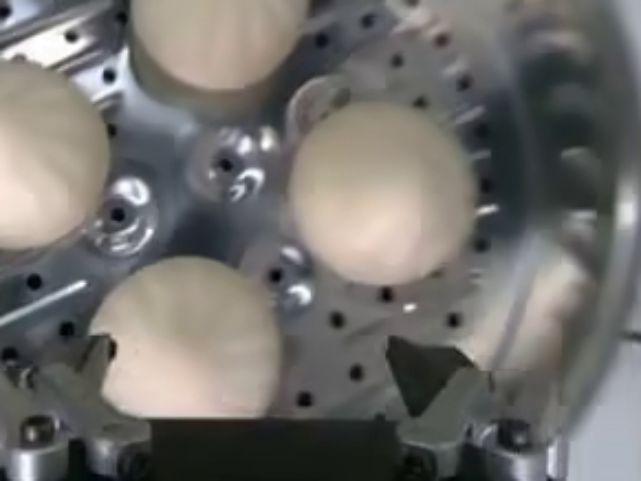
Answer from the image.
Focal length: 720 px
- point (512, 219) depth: 13 inches
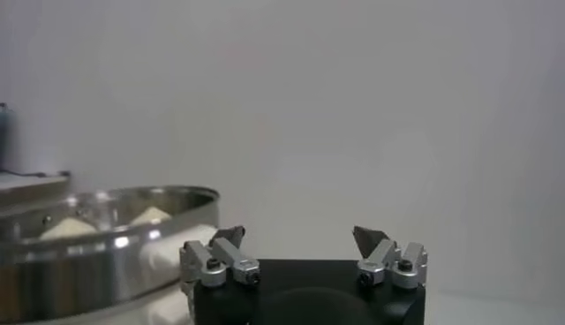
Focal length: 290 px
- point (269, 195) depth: 26 inches
